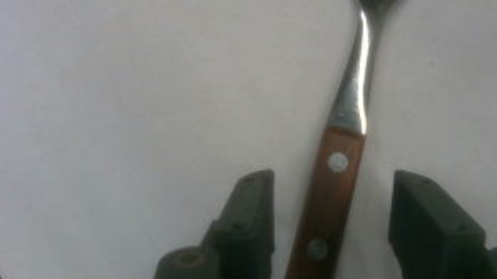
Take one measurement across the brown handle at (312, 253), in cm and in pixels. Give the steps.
True size ≈ 1.4 cm
Opposite edges: (293, 249), (337, 259)
Size in pixels = sqrt((337 - 293)^2 + (259 - 249)^2) = 45 px
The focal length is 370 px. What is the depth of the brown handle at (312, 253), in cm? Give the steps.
Distance from the camera = focal length * true size / size in pixels = 370 * 1.4 / 45 = 11.5 cm
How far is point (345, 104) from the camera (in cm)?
11.8
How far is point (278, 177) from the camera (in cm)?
12.1
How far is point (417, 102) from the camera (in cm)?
12.0
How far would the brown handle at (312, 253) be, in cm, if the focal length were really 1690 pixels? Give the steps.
Distance from the camera = focal length * true size / size in pixels = 1690 * 1.4 / 45 = 52.6 cm
